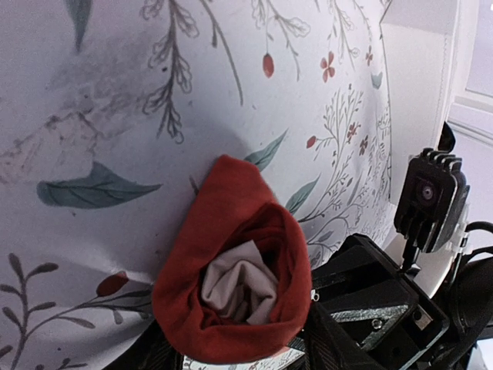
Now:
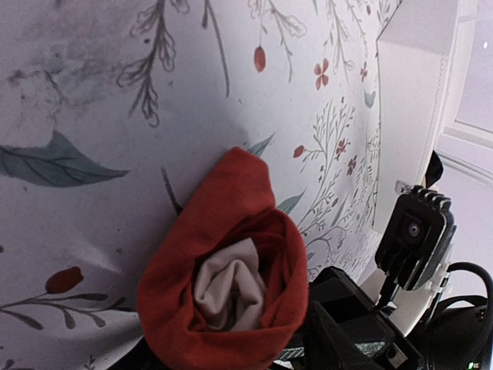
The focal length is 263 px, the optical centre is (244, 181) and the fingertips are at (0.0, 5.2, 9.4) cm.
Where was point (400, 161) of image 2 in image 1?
[412, 134]
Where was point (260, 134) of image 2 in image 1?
[275, 133]
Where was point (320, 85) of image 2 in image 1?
[327, 77]
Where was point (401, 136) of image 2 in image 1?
[410, 113]
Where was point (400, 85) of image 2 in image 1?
[405, 65]
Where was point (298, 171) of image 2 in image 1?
[312, 159]
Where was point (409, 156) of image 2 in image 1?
[420, 128]
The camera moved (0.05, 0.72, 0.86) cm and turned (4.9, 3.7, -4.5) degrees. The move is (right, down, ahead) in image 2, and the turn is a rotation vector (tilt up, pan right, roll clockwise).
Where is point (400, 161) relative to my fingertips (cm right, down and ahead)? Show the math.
In image 1: (412, 134)
Lens distortion: too large to triangulate
Estimated depth ≈ 21.7 cm
Right of the camera ≈ 14.8 cm
Down from the camera ≈ -1.9 cm
From the fingertips = (right, down, depth) − fingertips = (14.8, -1.9, 21.7) − (0.0, 5.2, 9.4) = (14.8, -7.1, 12.3) cm
Would closing now pinch that exact spot? no
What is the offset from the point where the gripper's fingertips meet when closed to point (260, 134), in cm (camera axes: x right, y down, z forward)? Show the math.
In image 1: (275, 133)
Lens distortion: small
Corrected for the turn = (275, 133) rotated by (-4.9, -3.7, 4.5) degrees = (260, 158)
Parallax in y = 158 − 134 = 24 px
Pixels from centre = 158 − 181 = -23 px
Depth = (focal length × move down − pixels from centre × move ahead) / parallax = (263 × 0.72 − (-23) × 0.86) / 24 = (189.36 − (-19.78)) / 24 = 209.14 / 24 = 8.7 cm
Right of the camera = (x − centre x) × depth / focal length = (260 − 244) × 8.7 / 263 = 0.5 cm
Down from the camera = (y − centre y) × depth / focal length = (134 − 181) × 8.7 / 263 = -1.6 cm
From the fingertips = (right, down, depth) − fingertips = (0.5, -1.6, 8.7) − (0.0, 5.2, 9.4) = (0.5, -6.8, -0.7) cm
Would closing now pinch that exact spot? no
